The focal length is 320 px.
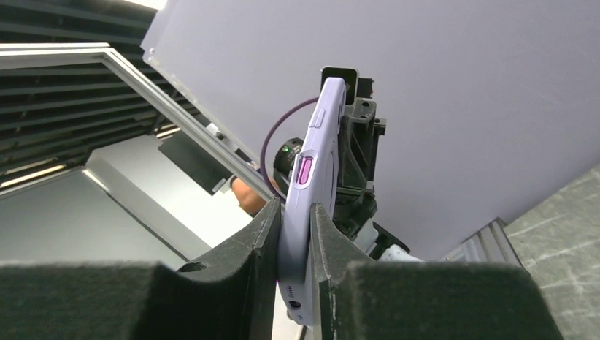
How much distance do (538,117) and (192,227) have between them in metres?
3.161

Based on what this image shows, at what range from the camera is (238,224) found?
370.8cm

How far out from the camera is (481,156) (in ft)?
2.028

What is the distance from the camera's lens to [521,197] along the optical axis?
62.0cm

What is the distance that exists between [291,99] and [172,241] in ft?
9.856

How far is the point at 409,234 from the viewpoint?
0.739 metres

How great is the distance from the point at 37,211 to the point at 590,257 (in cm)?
344.9

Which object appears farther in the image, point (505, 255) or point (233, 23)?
point (233, 23)

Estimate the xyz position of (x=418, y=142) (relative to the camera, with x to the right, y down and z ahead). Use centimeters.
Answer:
(24.6, -5.8, 64.9)

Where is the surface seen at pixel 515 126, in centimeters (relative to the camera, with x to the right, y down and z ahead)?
(40.5, -8.1, 57.9)

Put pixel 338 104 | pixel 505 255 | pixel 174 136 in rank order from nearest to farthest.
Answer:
pixel 338 104 < pixel 505 255 < pixel 174 136

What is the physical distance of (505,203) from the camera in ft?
2.085

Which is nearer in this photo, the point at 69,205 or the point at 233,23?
the point at 233,23

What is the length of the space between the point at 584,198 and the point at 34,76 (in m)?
2.782

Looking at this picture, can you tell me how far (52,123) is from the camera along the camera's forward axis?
2528 mm

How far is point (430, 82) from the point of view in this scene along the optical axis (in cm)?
59.9

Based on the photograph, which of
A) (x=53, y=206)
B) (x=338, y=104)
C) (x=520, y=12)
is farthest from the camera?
(x=53, y=206)

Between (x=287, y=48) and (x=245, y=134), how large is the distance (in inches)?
9.27

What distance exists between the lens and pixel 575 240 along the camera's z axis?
0.470 meters

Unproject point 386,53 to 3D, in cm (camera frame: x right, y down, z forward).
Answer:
(16.9, -22.6, 61.0)

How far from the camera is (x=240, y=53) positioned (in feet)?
2.365

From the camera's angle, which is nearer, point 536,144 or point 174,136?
point 536,144

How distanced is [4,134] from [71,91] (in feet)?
1.678
